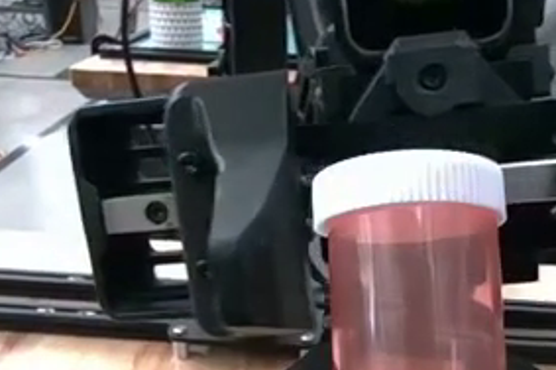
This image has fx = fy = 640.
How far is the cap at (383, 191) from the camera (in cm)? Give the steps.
Actual size ≈ 2.8 cm
Endpoints: (313, 196), (503, 183)
Size in the image = √((503 - 313)² + (196 - 183)²) = 190 px
Distance from the camera = focal length × actual size / size in the image = 640 × 2.8 / 190 = 9.4 cm
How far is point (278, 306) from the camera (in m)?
0.116
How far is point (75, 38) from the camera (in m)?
5.263
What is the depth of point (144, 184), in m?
0.159
